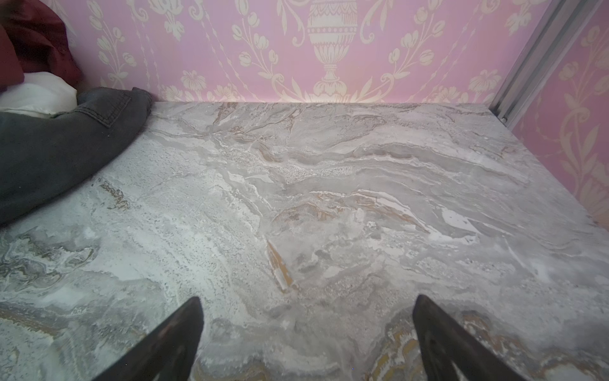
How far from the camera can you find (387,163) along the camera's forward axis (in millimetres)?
285

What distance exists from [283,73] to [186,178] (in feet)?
0.835

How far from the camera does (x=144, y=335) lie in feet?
0.541

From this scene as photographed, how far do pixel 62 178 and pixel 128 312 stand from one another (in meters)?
0.194

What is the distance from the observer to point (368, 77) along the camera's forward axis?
397 millimetres

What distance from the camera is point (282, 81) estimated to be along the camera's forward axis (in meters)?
0.415

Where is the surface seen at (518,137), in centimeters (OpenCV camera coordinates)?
(38.7, -8.2, 38.7)

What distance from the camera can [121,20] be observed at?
37.4 cm

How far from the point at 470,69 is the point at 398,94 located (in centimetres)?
11.8

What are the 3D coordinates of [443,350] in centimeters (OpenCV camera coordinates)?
(4.8, 5.3, 7.4)

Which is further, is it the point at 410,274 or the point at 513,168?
the point at 513,168

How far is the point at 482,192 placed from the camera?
0.808ft

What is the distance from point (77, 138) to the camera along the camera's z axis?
262 millimetres

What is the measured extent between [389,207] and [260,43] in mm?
338

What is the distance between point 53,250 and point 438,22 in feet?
1.848

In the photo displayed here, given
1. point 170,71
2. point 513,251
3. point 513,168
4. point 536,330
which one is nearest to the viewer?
point 536,330

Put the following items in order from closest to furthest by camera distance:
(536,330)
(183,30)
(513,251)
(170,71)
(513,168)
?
(536,330), (513,251), (513,168), (183,30), (170,71)

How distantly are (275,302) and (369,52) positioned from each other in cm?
38.6

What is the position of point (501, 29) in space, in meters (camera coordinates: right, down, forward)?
(0.304, -0.227, 0.332)

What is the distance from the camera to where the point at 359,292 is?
179 millimetres

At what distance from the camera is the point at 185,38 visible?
1.257ft

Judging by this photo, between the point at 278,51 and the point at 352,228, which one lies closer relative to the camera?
the point at 352,228

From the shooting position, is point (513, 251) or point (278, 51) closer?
point (513, 251)
